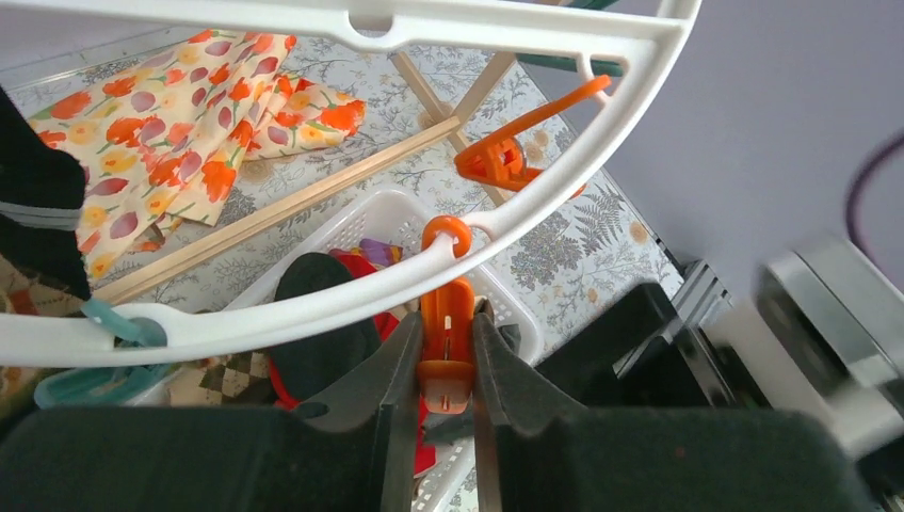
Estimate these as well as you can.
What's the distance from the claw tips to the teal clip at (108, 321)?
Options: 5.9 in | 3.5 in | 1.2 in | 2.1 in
3.5 in
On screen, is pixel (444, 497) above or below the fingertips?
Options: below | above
below
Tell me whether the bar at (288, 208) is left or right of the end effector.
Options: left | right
left
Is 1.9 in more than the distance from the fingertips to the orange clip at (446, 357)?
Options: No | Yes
Yes
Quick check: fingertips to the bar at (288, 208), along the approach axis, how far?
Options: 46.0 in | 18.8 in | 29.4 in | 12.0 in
12.0 in
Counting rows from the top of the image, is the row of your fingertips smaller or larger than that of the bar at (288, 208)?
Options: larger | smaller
larger
